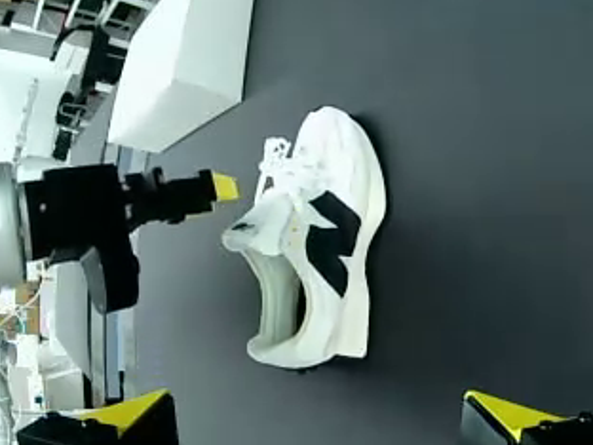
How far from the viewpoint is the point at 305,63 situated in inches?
22.32

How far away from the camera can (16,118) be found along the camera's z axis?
370.5 cm

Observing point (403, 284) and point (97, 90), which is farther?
point (97, 90)

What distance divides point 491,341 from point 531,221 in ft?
0.37

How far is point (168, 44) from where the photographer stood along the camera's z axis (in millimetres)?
640

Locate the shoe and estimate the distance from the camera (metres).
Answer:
[316,263], 0.379 metres

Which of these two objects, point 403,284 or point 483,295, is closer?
point 483,295

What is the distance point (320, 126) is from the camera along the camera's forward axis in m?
0.44

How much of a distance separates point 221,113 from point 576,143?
607 mm

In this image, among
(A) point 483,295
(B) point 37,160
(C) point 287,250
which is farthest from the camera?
(B) point 37,160

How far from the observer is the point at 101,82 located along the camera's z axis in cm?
341.2

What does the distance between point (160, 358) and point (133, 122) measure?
516 mm

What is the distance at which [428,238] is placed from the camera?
378 millimetres

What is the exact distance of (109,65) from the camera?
3360 mm

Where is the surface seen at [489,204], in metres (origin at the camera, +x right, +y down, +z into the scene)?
(0.174, -0.019, 0.333)

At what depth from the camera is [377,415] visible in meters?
0.39

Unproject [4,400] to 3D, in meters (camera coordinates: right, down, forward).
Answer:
(-1.405, 0.798, 1.377)

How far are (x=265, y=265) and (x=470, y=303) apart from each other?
0.21m
